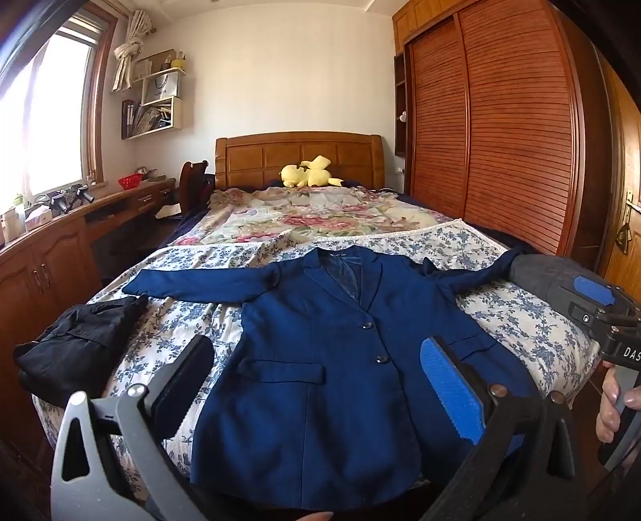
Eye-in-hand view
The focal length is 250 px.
<question>What's the camera depth reading for the surface at (362, 224)? Tell me briefly.</question>
<answer>Around 1.111 m.</answer>
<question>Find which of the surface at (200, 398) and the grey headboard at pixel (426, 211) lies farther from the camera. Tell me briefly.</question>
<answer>I don't see any grey headboard in this image.</answer>
<question>Point to a carved wooden headboard, then give the depth in meters.</question>
<answer>(298, 158), 1.903 m</answer>
<question>Point to the navy blue wool blazer, then give the depth in meters.</question>
<answer>(320, 360), 0.363 m</answer>
<question>What distance separates the surface at (506, 374) from the camera? Tell me briefly.</question>
<answer>0.272 m, roughly.</answer>
